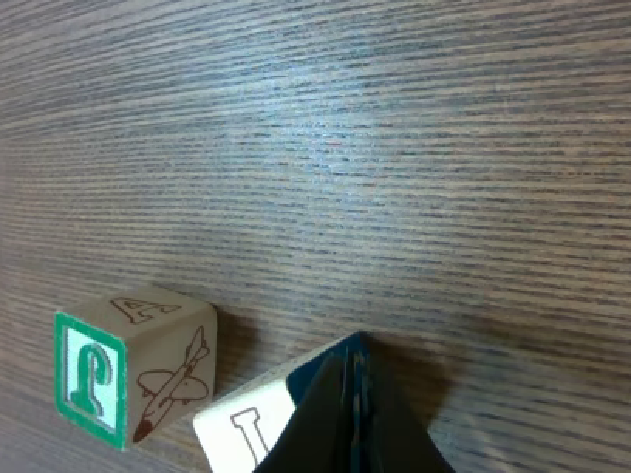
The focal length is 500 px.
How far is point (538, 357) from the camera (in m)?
0.101
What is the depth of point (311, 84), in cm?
12.1
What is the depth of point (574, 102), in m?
0.093
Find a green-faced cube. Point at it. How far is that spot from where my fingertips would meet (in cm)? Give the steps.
Where the fingertips would meet: pixel (354, 377), depth ≈ 9.5 cm
Green-faced cube: pixel (135, 339), depth ≈ 12.0 cm
Ahead = object depth - fingertip depth = 12.0 - 9.5 = 2.5 cm
Right of the fingertips ≈ -5.3 cm
Down from the fingertips ≈ 0.0 cm
Straight-line distance = √(ahead² + right² + down²) = √(2.5² + (-5.3)² + 0.0²) = 5.9 cm
